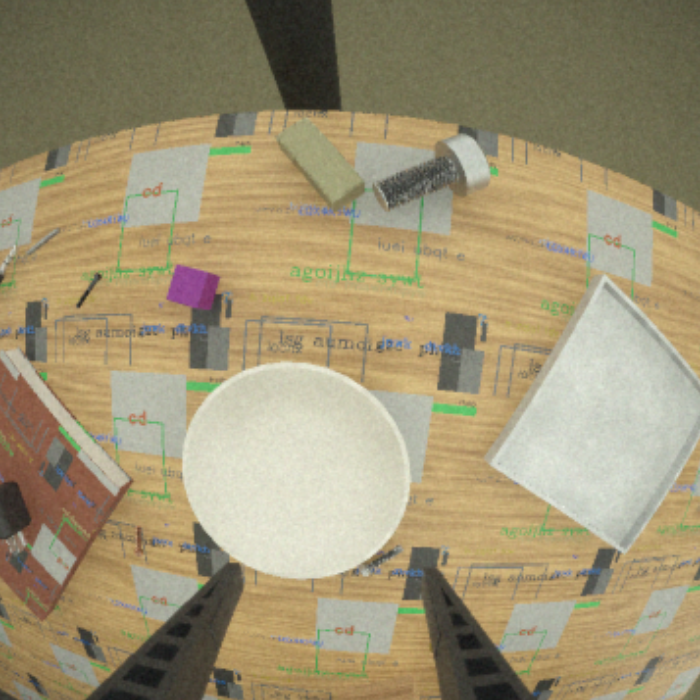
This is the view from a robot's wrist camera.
depth of the tray @ <606, 418>
Reply in plain English.
The camera is separated from the tray @ <606, 418> by 0.240m.

Distance, the tray @ <606, 418> to the bolt @ <379, 561>? Reply in plain English.
Taking depth into account, the tray @ <606, 418> and the bolt @ <379, 561> are 0.197m apart.

For this image, determine the depth of the bolt @ <379, 561>. Reply in plain English.
Seen from the camera, the bolt @ <379, 561> lies at a depth of 0.245m.

Tell me how far into the scene the bowl @ <297, 471> sits, measured from the camera. Reply in plain English.
The bowl @ <297, 471> is at a depth of 0.246m.

Straight-line distance, the plug @ <6, 514> to the block @ <320, 163>? Reply in plain English.
Measured in 3D, the distance from the plug @ <6, 514> to the block @ <320, 163> is 0.345m.

What's the z-distance of point <140, 157> from the camera? Reply in plain English.
The camera sees point <140, 157> at a depth of 0.243m.

does point <130, 67> sit closer to the lens than the plug @ <6, 514> does
Yes or no?
no

